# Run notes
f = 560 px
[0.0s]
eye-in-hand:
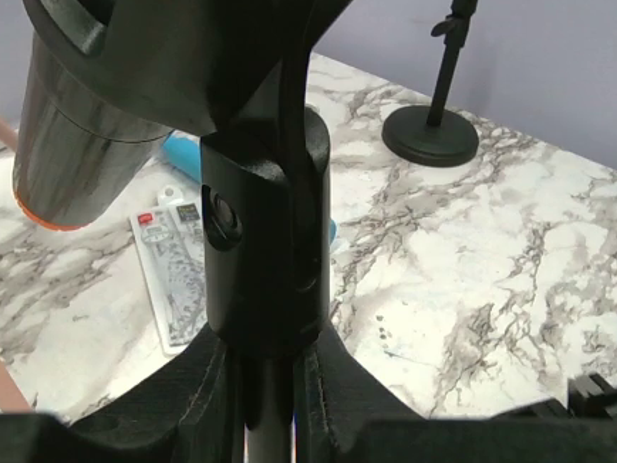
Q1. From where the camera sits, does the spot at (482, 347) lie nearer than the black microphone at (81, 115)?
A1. No

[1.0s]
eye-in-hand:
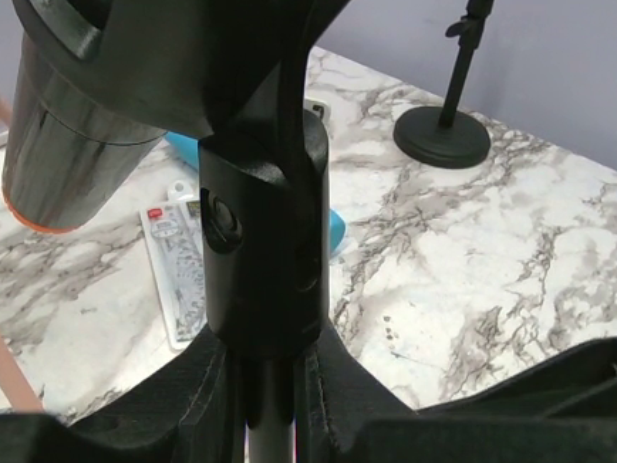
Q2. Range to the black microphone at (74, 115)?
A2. Roughly 10.9 cm from the viewpoint.

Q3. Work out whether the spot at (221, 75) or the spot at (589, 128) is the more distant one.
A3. Looks like the spot at (589, 128).

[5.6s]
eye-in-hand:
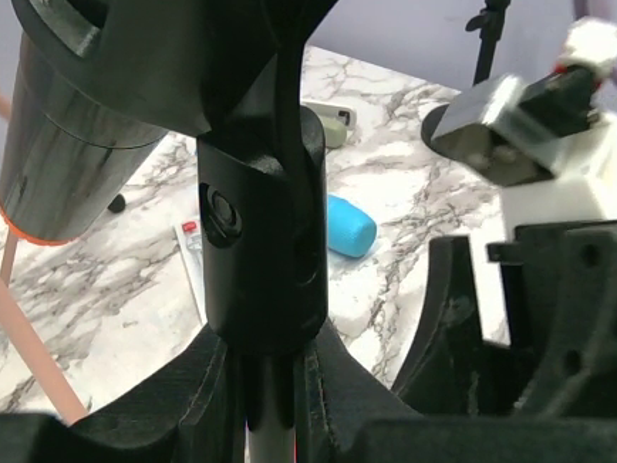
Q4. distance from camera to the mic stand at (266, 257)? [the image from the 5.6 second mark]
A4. Approximately 9.5 cm.

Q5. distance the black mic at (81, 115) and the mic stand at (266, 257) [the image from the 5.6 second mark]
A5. 4.1 cm

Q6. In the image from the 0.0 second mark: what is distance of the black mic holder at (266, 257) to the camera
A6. 9.4 cm, roughly.

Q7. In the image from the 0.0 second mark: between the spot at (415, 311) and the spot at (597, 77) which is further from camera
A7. the spot at (597, 77)

